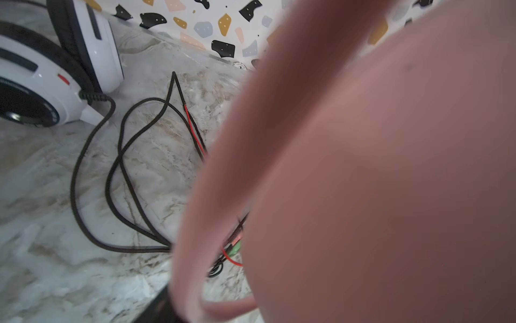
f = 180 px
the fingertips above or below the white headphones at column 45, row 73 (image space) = below
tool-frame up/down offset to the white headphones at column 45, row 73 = up: 3.5 inches
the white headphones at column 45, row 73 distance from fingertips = 10.1 inches
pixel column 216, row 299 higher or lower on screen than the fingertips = lower
